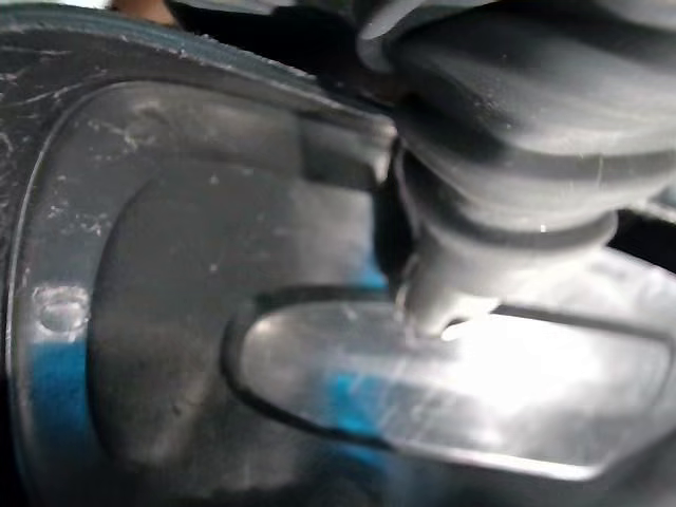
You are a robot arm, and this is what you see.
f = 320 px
pixel (128, 42) or pixel (32, 239) farther away: pixel (32, 239)
pixel (346, 42) compared to pixel (59, 350), nearer: pixel (346, 42)
camera-to-pixel (4, 125) distance (millimeters): 88
estimated depth of pixel (50, 475) (millimeters): 130
pixel (172, 321) camera range (millimeters): 132
